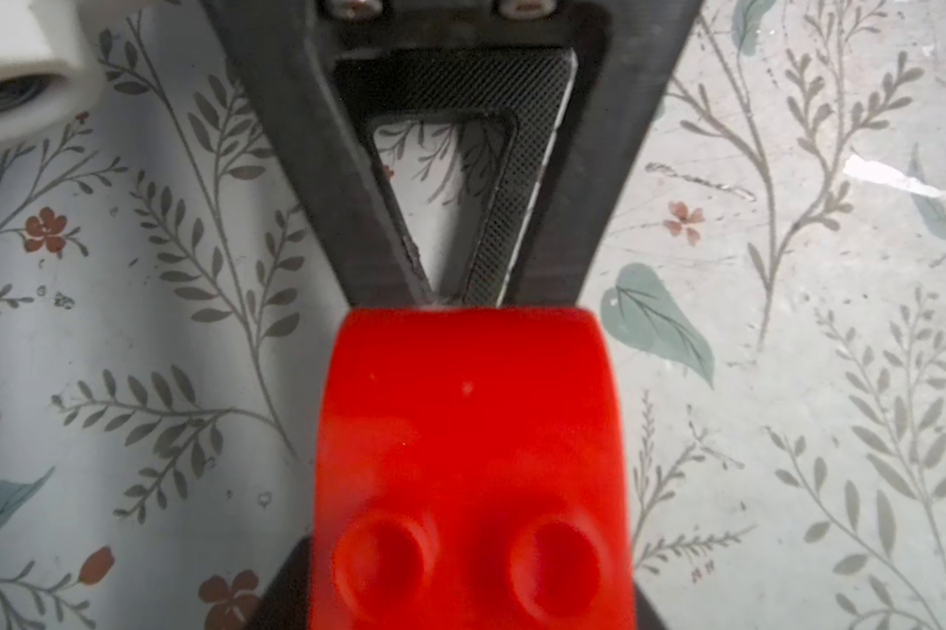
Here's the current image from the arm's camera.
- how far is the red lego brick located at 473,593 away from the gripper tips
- 3.8 centimetres.
